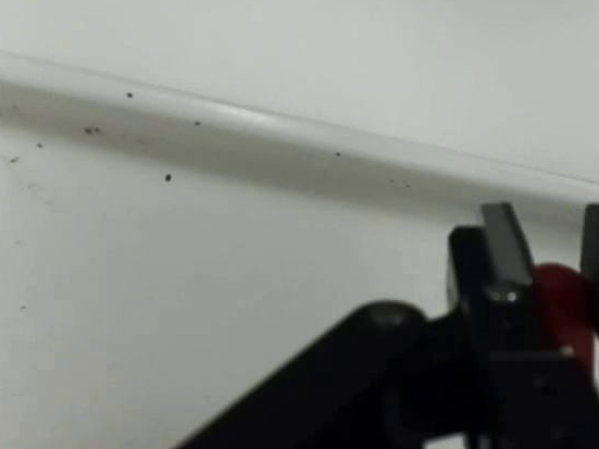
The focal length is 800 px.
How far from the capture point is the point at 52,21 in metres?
0.341

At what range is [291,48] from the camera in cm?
35.1

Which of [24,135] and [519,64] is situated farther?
[519,64]

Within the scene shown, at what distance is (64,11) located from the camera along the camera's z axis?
34.3cm

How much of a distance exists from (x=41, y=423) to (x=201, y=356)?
0.058 m

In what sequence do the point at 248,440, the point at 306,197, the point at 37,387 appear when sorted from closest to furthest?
the point at 248,440, the point at 37,387, the point at 306,197

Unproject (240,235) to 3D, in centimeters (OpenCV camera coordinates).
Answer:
(-2.3, 0.4, 32.2)

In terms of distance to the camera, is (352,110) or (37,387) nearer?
(37,387)

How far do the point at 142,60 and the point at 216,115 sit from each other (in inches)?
2.25

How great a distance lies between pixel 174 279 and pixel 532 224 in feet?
0.486

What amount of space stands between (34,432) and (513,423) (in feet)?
0.787

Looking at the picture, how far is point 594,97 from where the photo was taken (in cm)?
36.1

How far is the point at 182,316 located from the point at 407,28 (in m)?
0.163

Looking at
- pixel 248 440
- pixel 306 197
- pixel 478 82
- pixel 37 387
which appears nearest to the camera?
pixel 248 440

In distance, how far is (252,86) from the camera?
34.5cm

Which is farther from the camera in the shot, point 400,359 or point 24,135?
point 24,135

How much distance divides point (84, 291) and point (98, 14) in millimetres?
118

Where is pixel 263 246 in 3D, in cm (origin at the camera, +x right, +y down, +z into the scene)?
(-1.4, 0.8, 32.3)

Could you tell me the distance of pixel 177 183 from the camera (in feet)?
1.065

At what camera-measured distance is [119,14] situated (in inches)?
13.61

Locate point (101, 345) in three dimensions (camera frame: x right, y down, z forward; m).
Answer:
(-0.071, 0.043, 0.307)

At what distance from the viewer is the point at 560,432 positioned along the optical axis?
0.089 metres

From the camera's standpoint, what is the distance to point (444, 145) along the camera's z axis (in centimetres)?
34.7
